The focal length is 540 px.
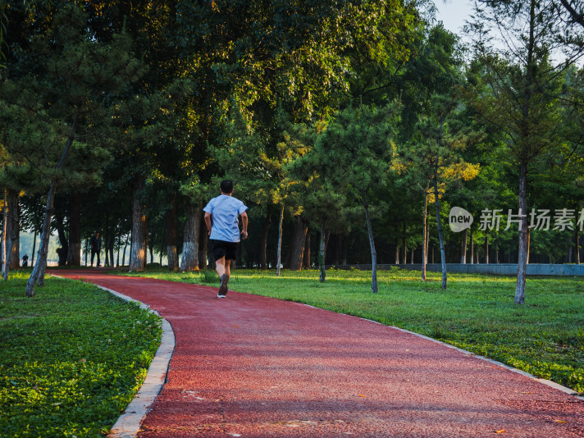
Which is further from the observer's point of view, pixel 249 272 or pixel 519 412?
pixel 249 272

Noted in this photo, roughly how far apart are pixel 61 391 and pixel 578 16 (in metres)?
8.58

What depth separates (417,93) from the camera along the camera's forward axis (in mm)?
34816

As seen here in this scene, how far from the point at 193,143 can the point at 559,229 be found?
2886cm

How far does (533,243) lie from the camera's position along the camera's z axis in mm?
55301

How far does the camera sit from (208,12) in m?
19.7

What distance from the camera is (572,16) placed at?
8314 mm

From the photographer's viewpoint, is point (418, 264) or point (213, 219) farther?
point (418, 264)

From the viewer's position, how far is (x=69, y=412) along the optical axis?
3.73 meters

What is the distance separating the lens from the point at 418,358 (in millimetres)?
6133

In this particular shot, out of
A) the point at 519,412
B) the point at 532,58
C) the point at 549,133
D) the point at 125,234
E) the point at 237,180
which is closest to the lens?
the point at 519,412

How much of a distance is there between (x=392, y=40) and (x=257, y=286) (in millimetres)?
15119

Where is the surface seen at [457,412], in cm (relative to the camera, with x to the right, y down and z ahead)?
(124, 145, 404)

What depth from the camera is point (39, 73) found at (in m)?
20.4

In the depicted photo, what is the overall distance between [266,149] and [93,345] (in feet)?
78.3

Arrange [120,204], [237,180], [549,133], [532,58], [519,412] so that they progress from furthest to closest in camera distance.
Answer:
[120,204], [237,180], [549,133], [532,58], [519,412]

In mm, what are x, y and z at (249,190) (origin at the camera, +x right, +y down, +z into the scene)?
(-2069, -1387, 26624)

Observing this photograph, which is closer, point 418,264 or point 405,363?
point 405,363

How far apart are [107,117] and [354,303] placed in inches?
303

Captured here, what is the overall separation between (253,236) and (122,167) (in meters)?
26.8

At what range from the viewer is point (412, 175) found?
2167 cm

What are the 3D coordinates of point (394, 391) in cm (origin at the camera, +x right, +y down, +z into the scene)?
(87, 147, 460)

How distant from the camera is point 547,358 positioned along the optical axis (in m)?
6.60
